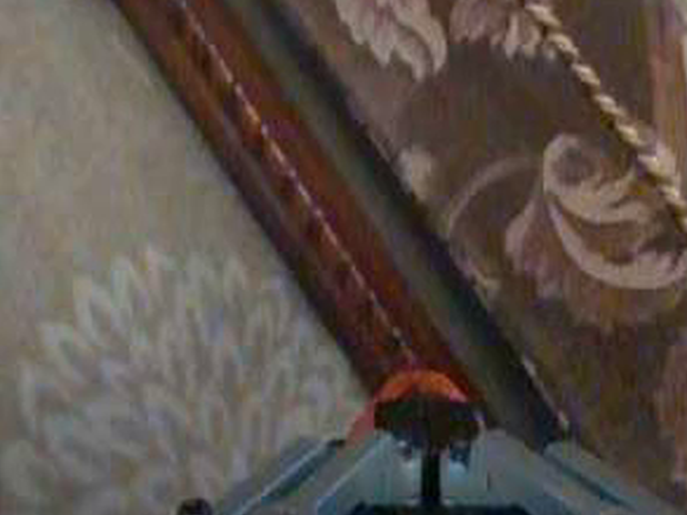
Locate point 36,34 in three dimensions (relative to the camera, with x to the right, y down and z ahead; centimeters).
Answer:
(-30.7, -16.9, 77.2)

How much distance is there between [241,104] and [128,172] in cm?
13.0

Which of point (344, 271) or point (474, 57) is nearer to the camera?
point (474, 57)

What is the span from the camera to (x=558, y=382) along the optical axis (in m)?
0.626

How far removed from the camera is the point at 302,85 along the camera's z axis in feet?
2.392

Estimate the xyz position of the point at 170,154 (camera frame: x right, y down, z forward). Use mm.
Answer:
(-184, -85, 827)

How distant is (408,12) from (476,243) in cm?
14.8

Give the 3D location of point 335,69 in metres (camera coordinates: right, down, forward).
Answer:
(-0.006, -0.115, 0.612)

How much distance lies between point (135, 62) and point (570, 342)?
51.6 cm

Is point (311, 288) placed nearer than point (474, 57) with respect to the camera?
No

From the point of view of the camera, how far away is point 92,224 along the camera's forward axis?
73.6 centimetres

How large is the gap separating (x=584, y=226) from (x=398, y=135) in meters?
0.154

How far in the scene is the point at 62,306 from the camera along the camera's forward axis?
686 mm

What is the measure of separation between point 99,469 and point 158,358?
100 millimetres

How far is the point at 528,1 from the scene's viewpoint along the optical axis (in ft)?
1.809

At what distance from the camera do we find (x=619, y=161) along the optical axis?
22.27 inches

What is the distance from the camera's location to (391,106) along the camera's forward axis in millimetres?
601

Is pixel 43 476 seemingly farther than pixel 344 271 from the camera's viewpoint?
No

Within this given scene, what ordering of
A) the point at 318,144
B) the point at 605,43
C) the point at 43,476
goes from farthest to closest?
the point at 318,144, the point at 43,476, the point at 605,43

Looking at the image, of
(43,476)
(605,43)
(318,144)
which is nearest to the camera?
(605,43)

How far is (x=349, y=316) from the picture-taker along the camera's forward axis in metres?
0.790

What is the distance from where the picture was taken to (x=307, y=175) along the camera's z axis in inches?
29.84

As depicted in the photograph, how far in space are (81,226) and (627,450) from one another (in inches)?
19.84
